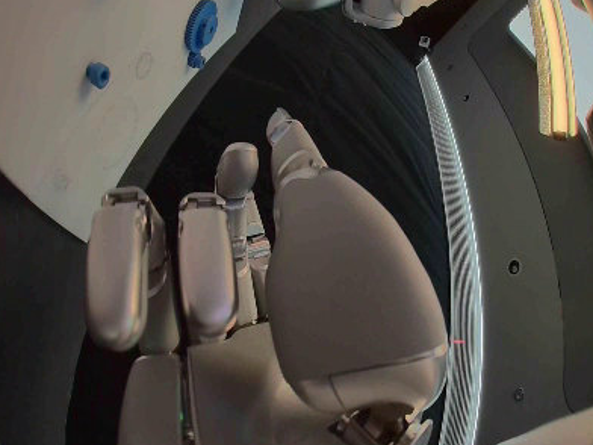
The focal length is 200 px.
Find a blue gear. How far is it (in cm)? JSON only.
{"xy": [201, 26], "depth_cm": 19.6}
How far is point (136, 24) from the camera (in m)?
0.113
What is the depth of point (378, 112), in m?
1.254
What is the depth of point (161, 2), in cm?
12.6
